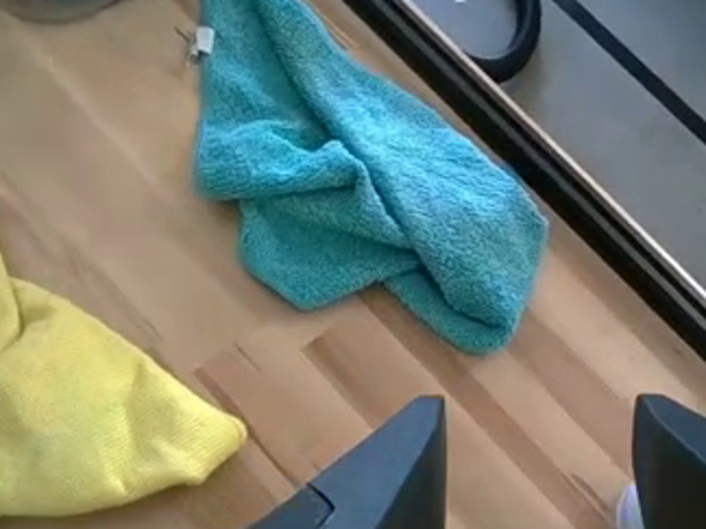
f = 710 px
[request] Distance from camera to the point at (240, 305): does it exceed 51 cm?
[reply] no
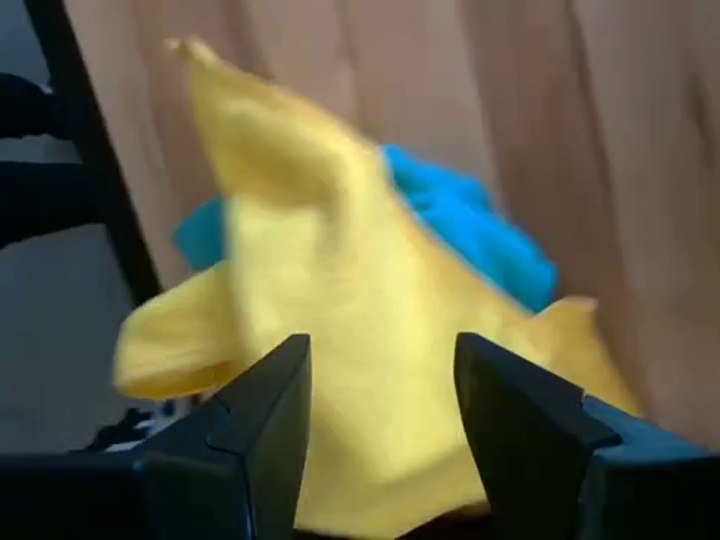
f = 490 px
[request] Distance from camera to the point at (434, 182): does it exceed 40 cm?
[reply] no
